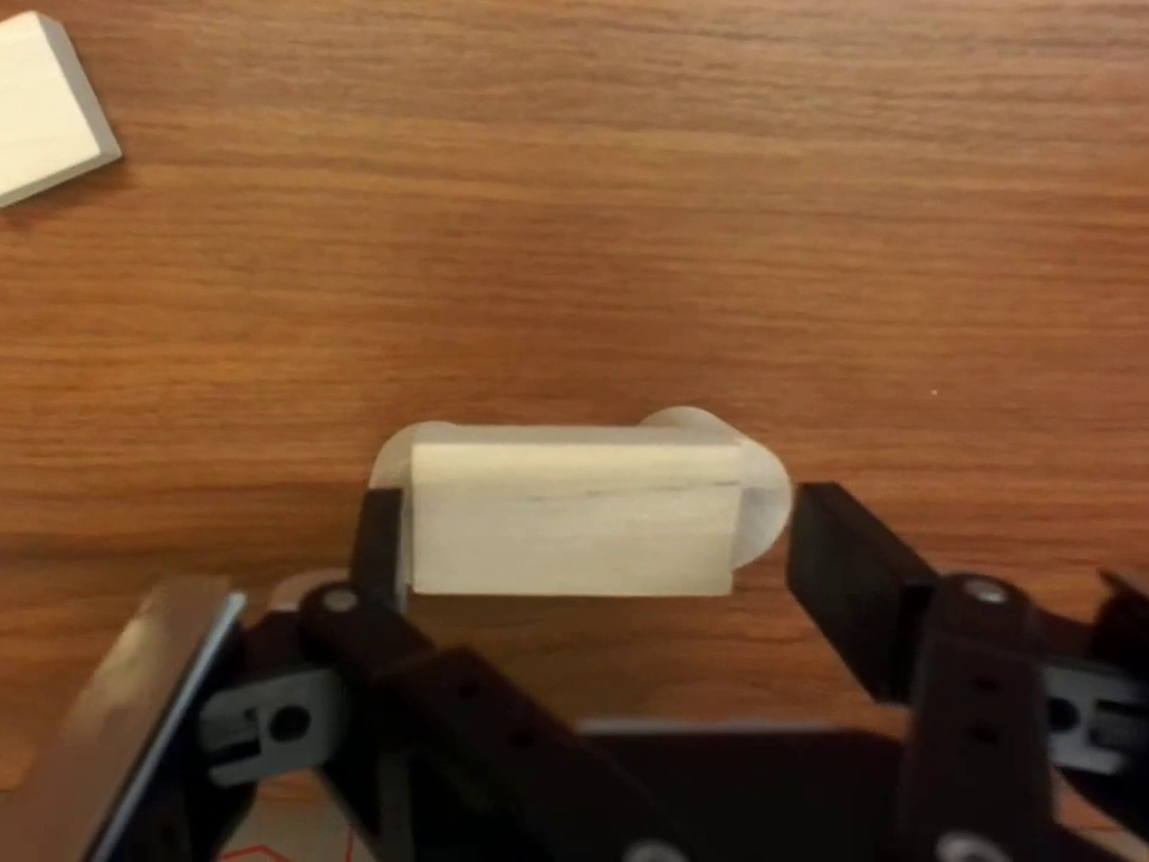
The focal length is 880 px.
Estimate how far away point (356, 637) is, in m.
0.109
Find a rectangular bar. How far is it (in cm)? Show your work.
Location: (577, 521)
Opposite edges: (411, 509), (737, 512)
Apparent span = sqrt((737 - 411)^2 + (512 - 509)^2) = 326 px
Actual span: about 5.6 cm
Distance from the camera = focal length * actual span / apparent span = 880 * 5.6 / 326 = 15.1 cm
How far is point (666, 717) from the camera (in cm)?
21.6
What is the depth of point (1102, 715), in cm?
11.3
